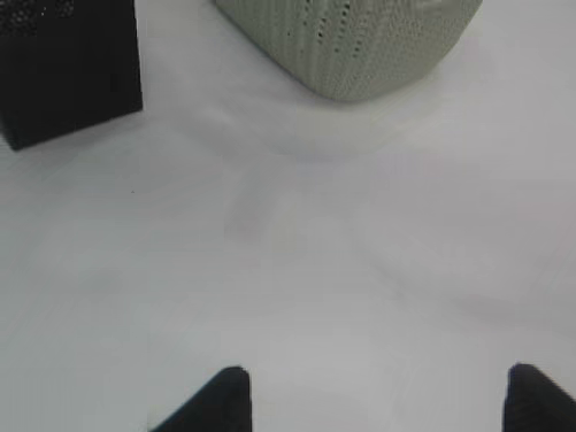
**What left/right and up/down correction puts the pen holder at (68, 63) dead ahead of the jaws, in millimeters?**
That's 147 mm to the left and 61 mm up.

